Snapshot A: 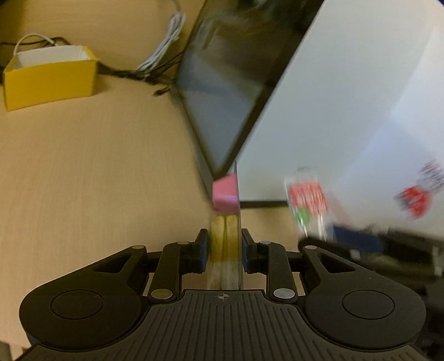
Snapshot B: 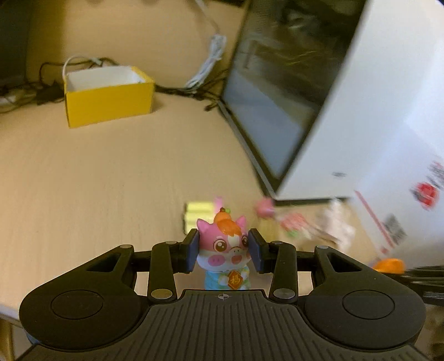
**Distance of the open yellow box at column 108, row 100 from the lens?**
It's 343 millimetres away.

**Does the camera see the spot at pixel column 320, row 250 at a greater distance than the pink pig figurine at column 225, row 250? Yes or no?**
No

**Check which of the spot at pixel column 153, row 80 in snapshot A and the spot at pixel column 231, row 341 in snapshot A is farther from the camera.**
Looks like the spot at pixel column 153, row 80 in snapshot A.

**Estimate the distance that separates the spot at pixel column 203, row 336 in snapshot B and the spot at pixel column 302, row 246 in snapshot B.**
It comes to 237 millimetres.

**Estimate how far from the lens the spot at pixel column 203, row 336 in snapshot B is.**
Roughly 42 millimetres.

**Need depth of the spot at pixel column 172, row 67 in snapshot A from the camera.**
It's about 437 millimetres away.

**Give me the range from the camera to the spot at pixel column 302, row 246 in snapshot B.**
Looks like 249 millimetres.

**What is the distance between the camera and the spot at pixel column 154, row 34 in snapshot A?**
Looks like 366 millimetres.

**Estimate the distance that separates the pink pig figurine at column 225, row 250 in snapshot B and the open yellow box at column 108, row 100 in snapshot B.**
roughly 377 millimetres

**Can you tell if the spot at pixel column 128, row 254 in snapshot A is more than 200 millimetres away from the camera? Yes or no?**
No

